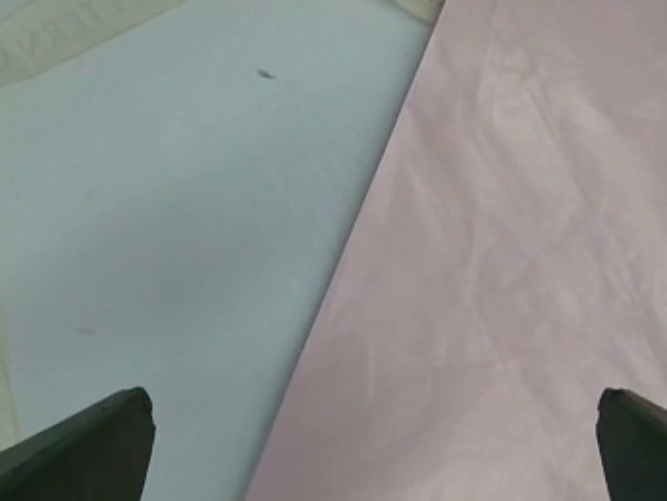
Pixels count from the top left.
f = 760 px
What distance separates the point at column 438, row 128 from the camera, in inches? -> approx. 11.7 inches
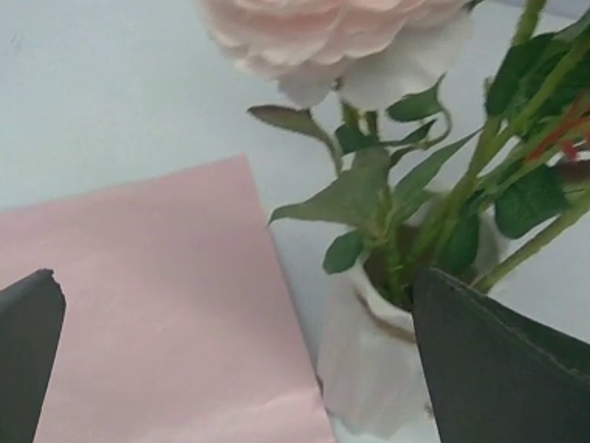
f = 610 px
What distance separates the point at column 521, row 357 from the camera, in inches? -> approx. 3.7 inches
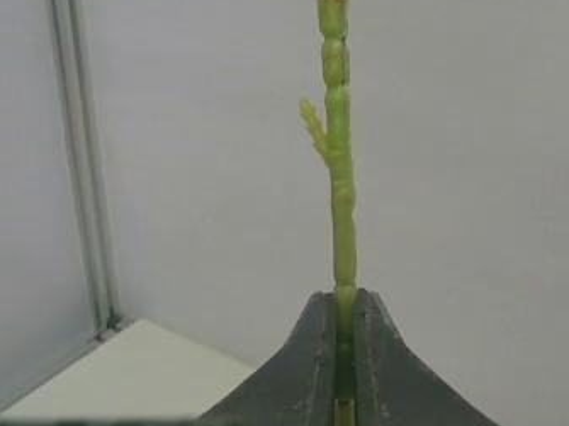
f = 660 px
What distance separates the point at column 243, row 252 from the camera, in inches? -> approx. 32.8 inches
